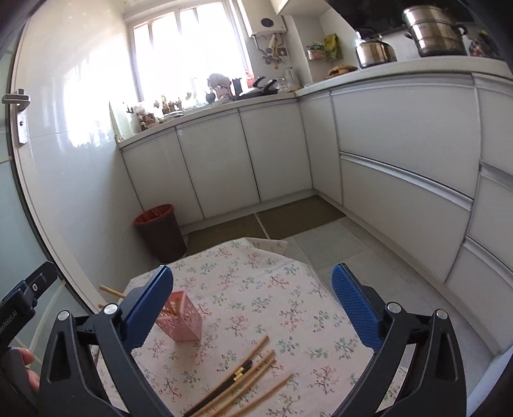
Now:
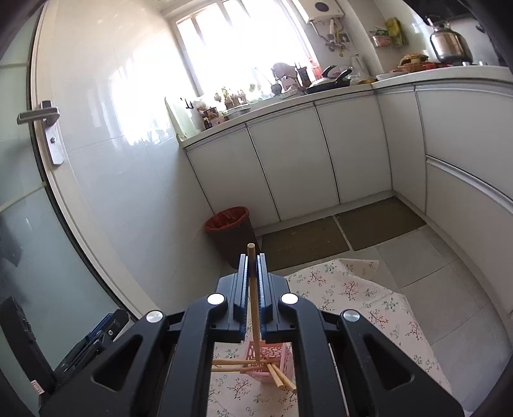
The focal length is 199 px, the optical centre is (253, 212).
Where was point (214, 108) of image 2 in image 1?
[152, 114]
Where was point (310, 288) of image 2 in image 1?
[217, 260]
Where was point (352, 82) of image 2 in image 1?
[280, 91]
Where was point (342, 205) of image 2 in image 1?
[263, 203]
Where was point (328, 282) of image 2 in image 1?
[233, 255]
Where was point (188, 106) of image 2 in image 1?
[128, 111]
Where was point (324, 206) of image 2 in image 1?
[246, 204]
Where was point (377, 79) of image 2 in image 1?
[302, 88]
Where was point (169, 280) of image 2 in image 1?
[101, 266]
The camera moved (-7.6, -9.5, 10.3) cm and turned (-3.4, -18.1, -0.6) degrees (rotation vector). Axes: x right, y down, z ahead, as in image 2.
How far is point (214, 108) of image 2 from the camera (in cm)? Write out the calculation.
Match in image 1: (152, 114)
Lens distortion: too large to triangulate
Estimated depth ≈ 149.1 cm
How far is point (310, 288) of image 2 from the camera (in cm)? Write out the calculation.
Match in image 1: (217, 260)
Lens distortion: too large to triangulate
Estimated depth ≈ 49.8 cm
